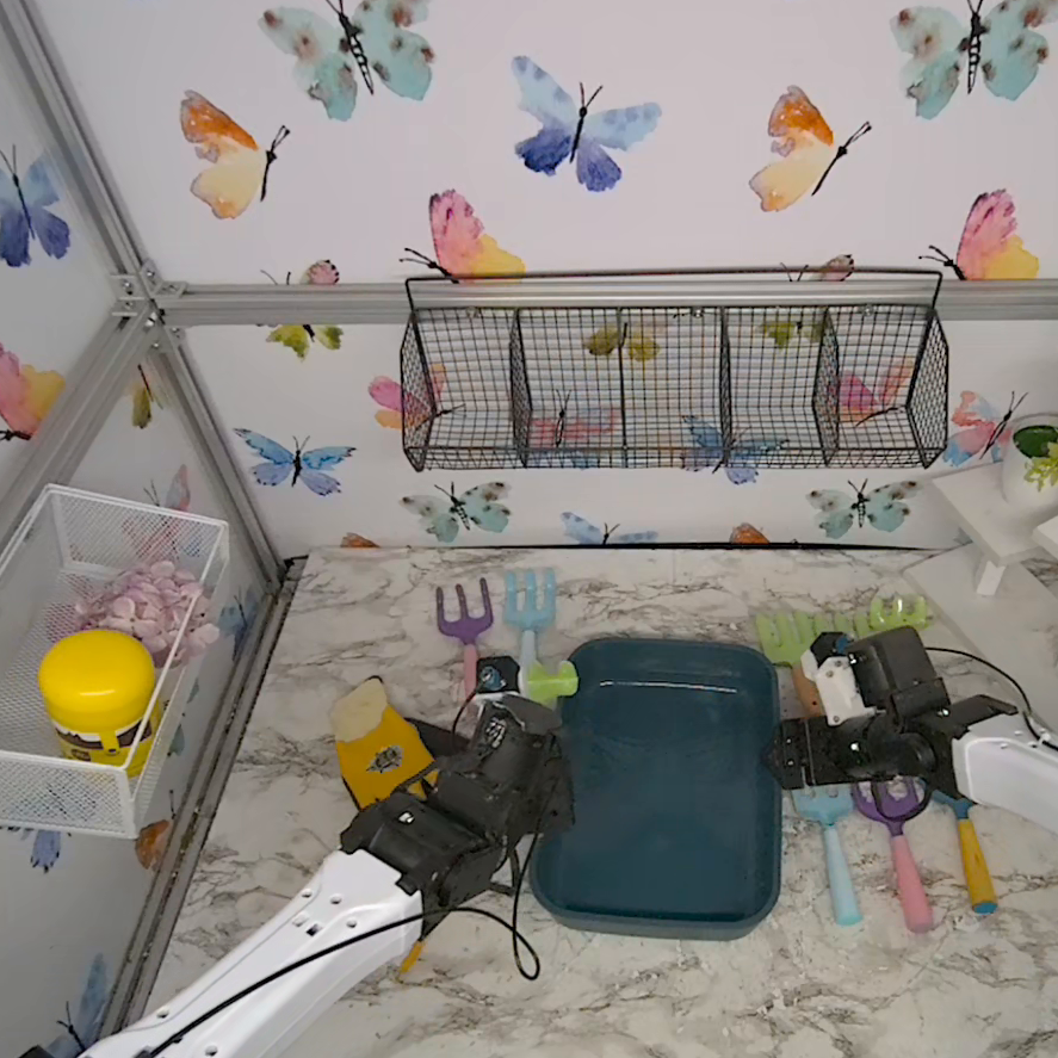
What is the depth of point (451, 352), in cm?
97.5
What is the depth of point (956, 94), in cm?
83.3
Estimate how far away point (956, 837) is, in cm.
97.1
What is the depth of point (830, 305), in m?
0.938
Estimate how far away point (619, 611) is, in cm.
118.5
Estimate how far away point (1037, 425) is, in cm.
105.8
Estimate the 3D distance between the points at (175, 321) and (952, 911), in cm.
102.6
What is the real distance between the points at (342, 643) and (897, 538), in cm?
76.4
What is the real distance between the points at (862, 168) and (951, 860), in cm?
71.0
